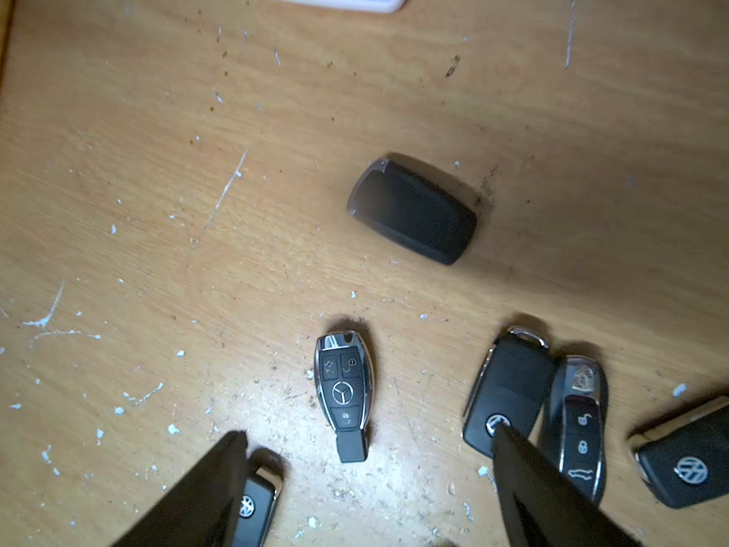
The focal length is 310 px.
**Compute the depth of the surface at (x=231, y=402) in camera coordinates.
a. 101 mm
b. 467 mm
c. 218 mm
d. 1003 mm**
c

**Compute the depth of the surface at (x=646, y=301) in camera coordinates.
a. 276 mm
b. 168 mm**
b

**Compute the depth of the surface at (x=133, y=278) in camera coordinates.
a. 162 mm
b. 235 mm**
b

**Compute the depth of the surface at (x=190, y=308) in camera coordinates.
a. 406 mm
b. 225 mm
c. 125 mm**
b

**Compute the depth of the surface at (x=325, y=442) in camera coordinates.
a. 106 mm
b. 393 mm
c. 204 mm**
c

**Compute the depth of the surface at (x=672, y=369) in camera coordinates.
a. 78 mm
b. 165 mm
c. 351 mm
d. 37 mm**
b

